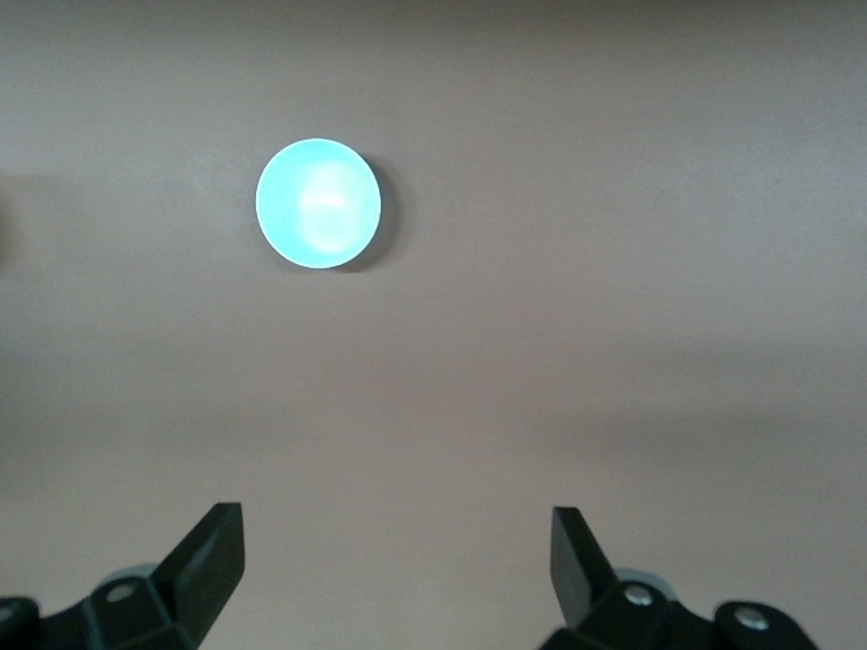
the blue bowl near (319, 207) fingertip range - 42.4 cm.
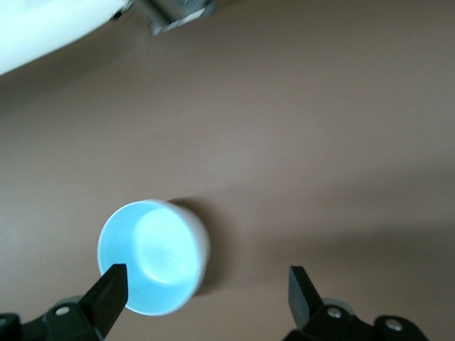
the blue bowl near (146, 259) fingertip range - 20.6 cm.
